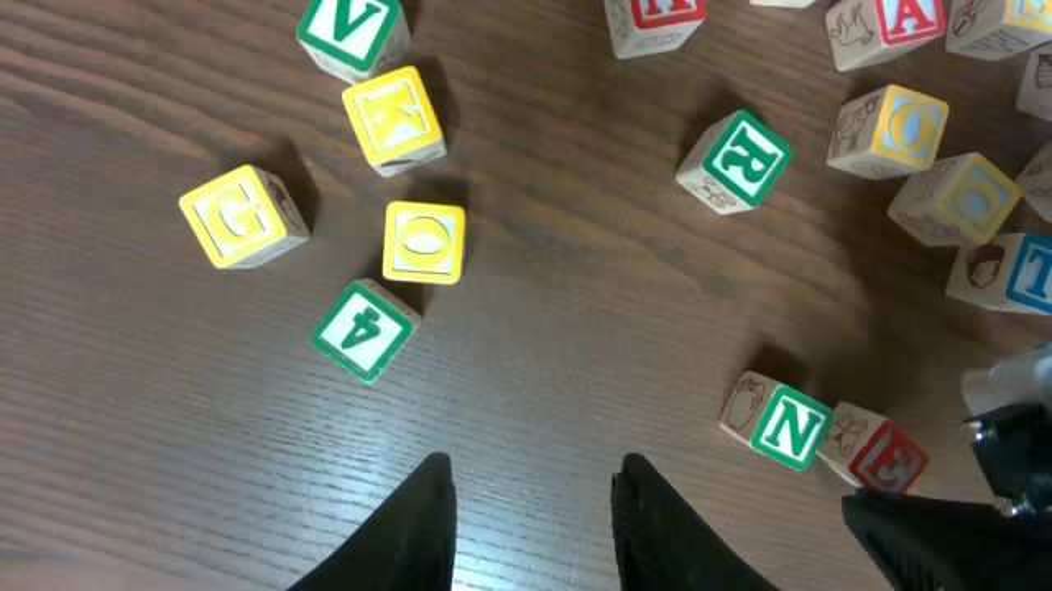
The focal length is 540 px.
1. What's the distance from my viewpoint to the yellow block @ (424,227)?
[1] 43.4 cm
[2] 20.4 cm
2
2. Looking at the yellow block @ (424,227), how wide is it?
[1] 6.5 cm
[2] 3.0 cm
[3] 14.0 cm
2
